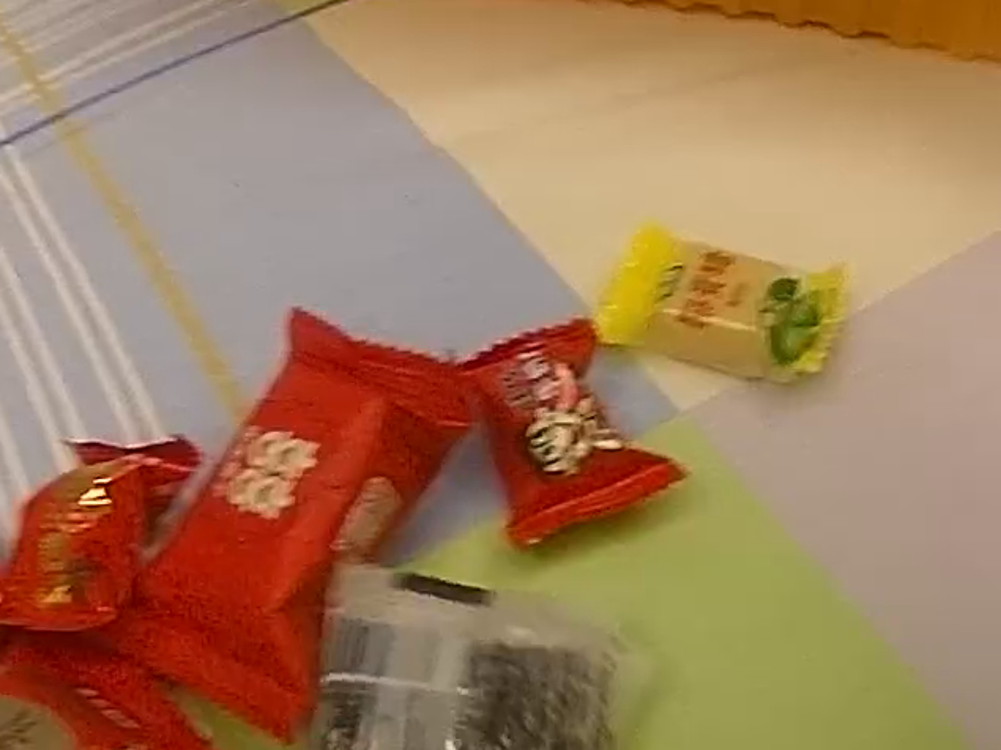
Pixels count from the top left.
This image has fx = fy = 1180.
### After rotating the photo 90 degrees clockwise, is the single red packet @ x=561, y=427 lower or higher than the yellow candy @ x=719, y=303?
higher

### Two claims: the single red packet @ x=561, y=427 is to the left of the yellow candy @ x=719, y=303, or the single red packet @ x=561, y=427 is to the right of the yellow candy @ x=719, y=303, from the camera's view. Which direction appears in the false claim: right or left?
right

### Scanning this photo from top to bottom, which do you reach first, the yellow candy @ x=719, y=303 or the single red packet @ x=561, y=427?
the yellow candy

